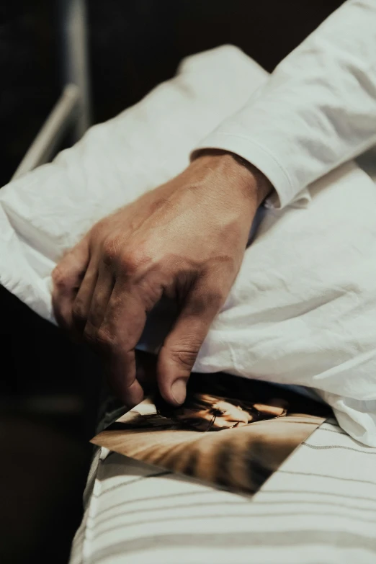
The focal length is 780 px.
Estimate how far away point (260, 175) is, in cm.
54.0
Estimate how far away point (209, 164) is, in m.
0.548
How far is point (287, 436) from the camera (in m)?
0.484
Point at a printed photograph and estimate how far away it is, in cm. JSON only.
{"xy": [219, 430], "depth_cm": 49.2}
